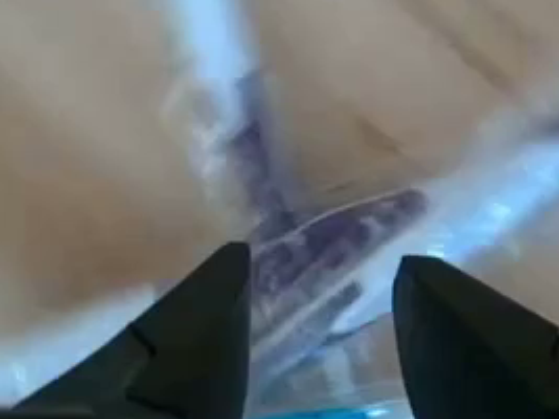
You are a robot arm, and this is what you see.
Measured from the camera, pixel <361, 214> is 15.3 cm away.
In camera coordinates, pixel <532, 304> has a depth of 15.8 cm.
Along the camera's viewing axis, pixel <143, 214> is 16.3 cm out.
